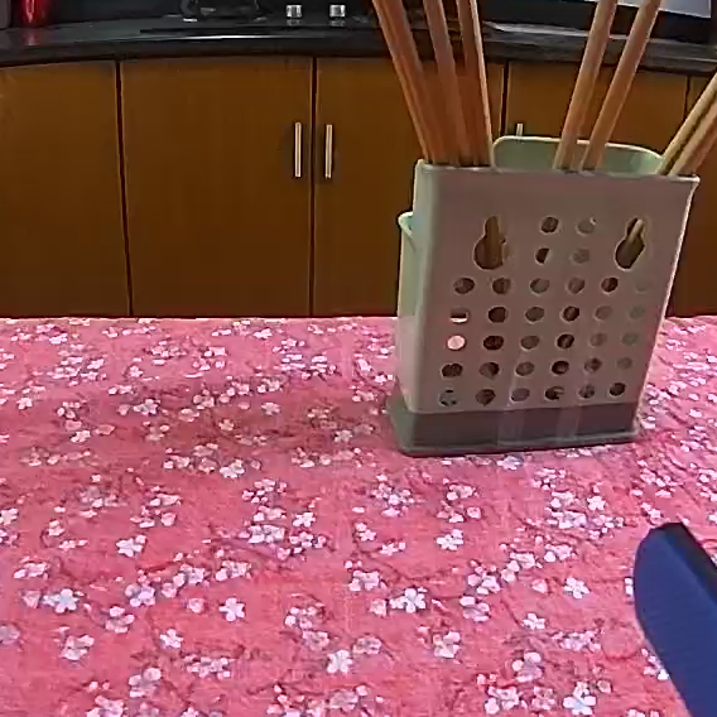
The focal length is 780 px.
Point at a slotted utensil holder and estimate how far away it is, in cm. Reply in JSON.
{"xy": [535, 275], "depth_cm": 33.3}
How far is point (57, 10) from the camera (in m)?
1.816
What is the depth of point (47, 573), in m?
0.275
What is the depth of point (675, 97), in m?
1.457
